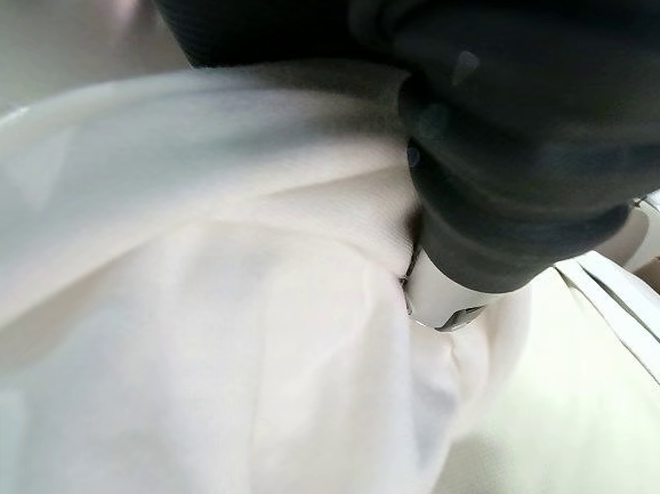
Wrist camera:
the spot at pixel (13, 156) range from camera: 90 millimeters
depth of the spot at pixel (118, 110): 89 millimeters
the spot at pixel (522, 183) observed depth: 62 millimeters
